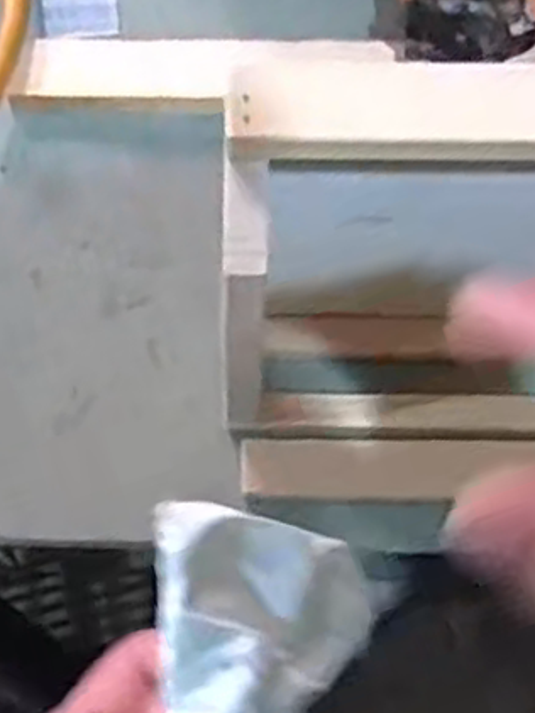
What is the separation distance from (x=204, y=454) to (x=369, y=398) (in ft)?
0.259

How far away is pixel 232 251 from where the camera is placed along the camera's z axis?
313 mm

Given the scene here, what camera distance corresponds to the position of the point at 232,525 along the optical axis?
28.6 cm

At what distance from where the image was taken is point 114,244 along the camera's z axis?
1.705 ft

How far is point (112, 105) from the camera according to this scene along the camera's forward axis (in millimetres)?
532

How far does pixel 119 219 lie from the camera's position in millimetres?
522

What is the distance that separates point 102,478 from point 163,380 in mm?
53

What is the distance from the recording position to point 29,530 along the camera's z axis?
1.588 ft

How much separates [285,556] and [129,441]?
21.6 centimetres

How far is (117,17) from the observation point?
55.4cm

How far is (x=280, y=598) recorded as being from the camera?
29.1 centimetres

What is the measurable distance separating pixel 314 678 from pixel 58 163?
1.033 feet

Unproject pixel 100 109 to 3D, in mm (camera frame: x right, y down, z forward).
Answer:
(-80, -118, 533)

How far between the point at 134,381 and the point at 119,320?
30mm

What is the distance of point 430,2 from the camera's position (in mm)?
498

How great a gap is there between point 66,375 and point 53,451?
0.037 metres

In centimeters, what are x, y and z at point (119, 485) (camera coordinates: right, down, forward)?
(-6.7, 5.9, 49.4)

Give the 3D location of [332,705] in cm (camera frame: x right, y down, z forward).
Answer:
(5.7, 30.7, 95.5)
